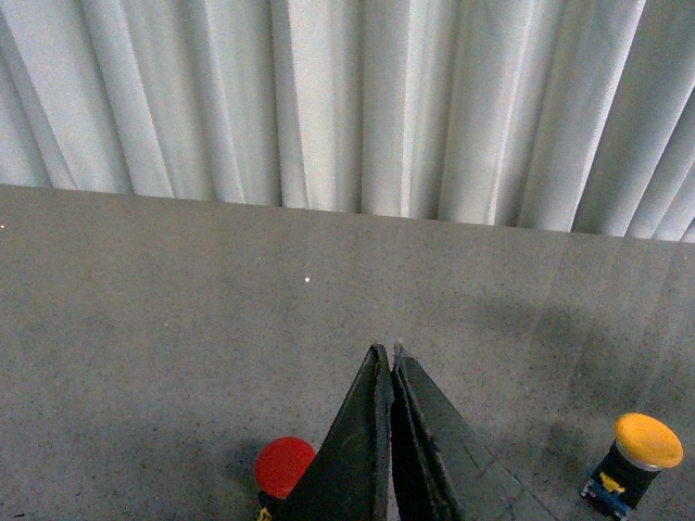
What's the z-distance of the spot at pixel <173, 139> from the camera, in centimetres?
69.6 centimetres
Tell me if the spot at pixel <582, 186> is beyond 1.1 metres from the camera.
no
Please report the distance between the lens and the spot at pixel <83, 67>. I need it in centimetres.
65.9 centimetres
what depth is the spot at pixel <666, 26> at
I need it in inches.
20.2 inches
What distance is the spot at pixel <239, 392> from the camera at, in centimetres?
39.5 centimetres
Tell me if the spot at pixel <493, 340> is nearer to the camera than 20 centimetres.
no
